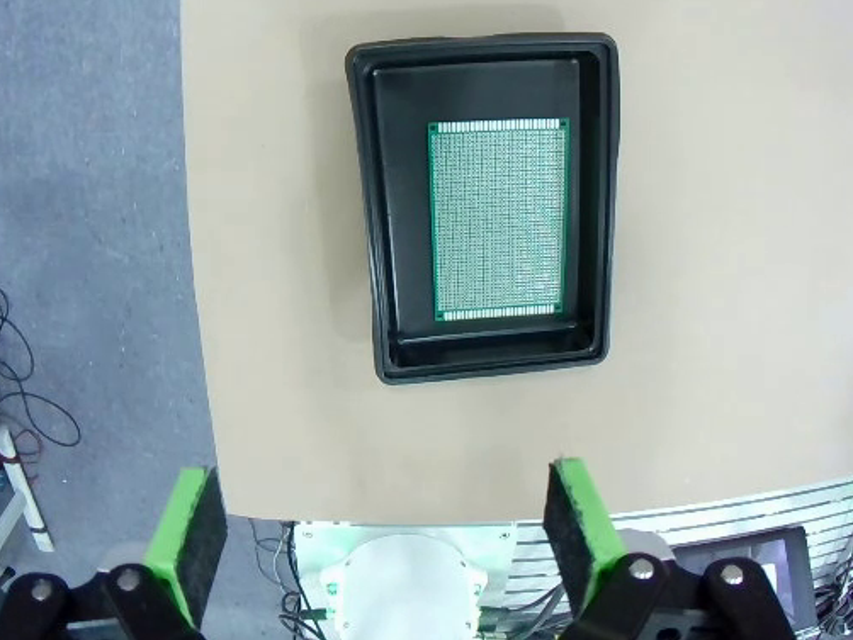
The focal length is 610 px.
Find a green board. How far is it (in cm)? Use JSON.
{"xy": [498, 174], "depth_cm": 33.8}
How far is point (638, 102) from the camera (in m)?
0.32
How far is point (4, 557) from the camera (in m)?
1.73
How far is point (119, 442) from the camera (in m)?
1.52
